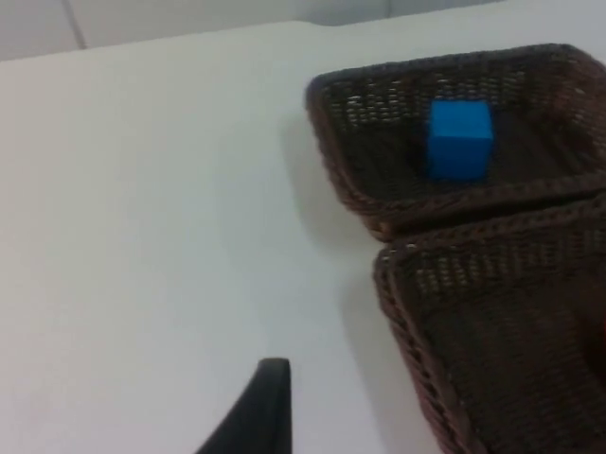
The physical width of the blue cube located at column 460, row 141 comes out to 5.3 centimetres.
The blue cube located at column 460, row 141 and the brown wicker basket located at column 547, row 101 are 15.8 centimetres apart.
